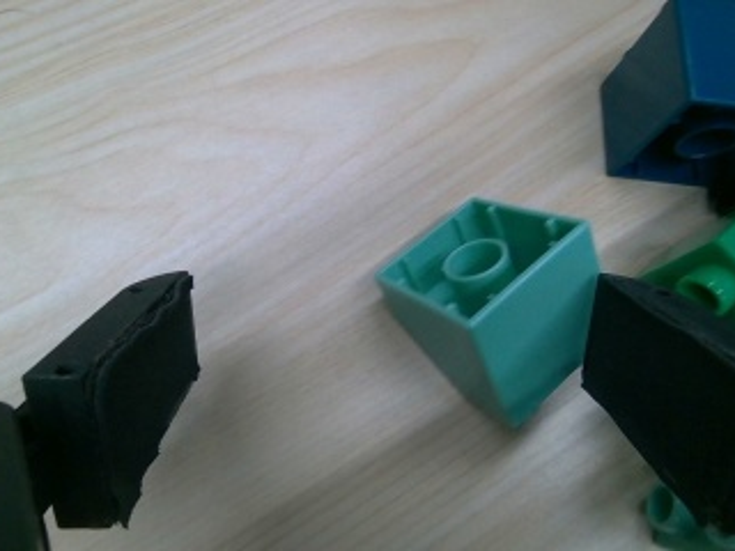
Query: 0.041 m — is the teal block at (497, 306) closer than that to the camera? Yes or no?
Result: No
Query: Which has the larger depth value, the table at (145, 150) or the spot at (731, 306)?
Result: The table at (145, 150)
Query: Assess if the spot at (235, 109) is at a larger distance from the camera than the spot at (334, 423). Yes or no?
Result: Yes
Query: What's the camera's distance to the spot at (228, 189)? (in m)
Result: 0.124 m
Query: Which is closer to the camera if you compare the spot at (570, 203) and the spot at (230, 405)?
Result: The spot at (230, 405)
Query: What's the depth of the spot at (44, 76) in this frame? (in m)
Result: 0.129 m
